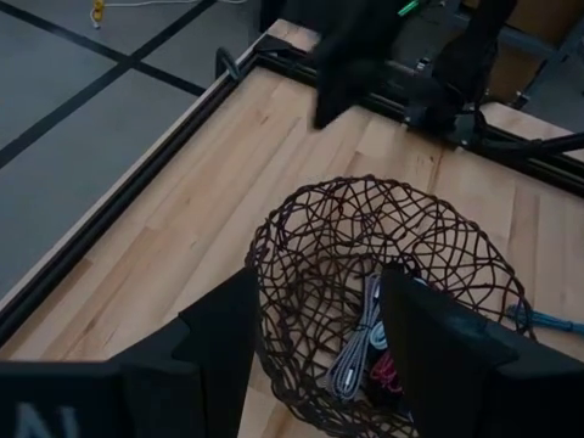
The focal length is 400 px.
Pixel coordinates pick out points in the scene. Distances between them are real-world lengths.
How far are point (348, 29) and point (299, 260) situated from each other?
11.58 inches

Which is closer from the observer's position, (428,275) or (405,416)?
(405,416)

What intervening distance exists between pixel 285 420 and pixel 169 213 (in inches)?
12.08

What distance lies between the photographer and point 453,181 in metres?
0.674

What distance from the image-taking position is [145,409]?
3.9 cm

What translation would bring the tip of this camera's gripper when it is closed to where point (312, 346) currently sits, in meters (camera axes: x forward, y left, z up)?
(0.363, -0.014, -0.133)

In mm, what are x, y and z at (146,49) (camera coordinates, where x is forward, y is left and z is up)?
(2131, 791, 922)

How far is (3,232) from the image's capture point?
141.8 cm

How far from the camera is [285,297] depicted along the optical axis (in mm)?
497

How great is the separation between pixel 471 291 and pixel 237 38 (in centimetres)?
218.2

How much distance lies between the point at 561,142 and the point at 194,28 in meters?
2.175

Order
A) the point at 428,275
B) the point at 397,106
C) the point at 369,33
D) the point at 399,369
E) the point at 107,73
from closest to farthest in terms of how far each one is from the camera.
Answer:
the point at 399,369, the point at 369,33, the point at 428,275, the point at 397,106, the point at 107,73

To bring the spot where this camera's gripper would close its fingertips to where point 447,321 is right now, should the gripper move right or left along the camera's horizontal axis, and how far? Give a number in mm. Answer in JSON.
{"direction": "right", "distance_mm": 20}

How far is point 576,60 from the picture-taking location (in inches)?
110.80

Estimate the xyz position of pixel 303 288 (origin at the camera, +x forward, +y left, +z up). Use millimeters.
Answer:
(511, -15, -91)

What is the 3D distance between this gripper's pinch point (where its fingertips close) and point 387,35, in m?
0.295

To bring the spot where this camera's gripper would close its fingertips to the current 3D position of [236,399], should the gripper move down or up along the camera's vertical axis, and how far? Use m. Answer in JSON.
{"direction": "down", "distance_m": 0.018}

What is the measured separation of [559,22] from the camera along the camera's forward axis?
2005 mm

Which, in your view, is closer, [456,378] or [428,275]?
[456,378]

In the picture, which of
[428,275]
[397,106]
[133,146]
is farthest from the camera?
[133,146]

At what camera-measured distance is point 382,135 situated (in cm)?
71.4

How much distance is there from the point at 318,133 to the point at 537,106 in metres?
2.303

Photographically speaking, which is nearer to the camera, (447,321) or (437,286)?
(447,321)

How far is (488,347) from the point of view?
64mm

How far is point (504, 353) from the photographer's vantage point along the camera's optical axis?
0.062 metres

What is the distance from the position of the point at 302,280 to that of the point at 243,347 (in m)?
0.433

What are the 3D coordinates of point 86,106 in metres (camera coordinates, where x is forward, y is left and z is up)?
(1.834, 0.962, 0.528)
